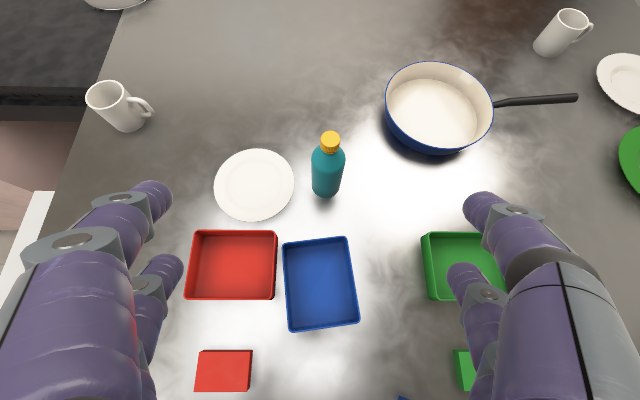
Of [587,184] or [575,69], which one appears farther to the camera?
[575,69]

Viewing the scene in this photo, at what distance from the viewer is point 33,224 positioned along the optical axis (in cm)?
61.4

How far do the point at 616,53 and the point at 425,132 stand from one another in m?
0.63

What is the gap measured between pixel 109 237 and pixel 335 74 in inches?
29.26

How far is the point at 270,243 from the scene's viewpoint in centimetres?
55.8

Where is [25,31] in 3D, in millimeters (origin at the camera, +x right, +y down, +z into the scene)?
(-834, -477, 755)

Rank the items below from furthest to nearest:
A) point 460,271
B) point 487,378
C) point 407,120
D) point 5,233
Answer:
point 5,233
point 407,120
point 460,271
point 487,378

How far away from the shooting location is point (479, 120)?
667 millimetres

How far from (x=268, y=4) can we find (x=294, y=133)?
47.2 centimetres

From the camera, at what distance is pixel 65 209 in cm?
57.7

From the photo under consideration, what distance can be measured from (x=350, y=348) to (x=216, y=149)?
0.52 meters

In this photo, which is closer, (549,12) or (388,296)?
(388,296)

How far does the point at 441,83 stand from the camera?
0.71m

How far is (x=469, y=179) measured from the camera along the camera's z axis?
2.044 feet

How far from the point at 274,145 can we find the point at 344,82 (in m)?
0.26

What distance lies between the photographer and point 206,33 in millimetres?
768

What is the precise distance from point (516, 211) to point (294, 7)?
3.057 feet

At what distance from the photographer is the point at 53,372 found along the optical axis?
39mm

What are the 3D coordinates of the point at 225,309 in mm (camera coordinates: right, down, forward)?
(-182, 211, 514)

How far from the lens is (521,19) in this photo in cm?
81.7

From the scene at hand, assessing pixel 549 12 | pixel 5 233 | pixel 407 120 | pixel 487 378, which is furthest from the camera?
pixel 5 233

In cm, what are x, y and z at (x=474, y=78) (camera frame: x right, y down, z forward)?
(38.6, -30.4, 66.7)

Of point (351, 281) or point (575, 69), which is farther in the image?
point (575, 69)
